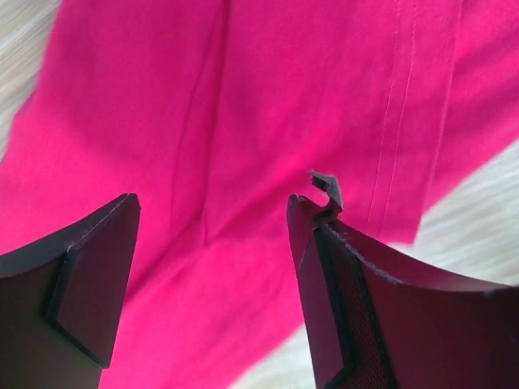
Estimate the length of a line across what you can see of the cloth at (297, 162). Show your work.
Actual size ≈ 25.7 cm
Opposite edges: (1, 162), (482, 162)
Size in pixels = 482 - 1 = 481 px
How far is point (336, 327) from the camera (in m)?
0.093
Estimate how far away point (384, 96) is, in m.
0.174
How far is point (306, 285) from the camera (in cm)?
12.5
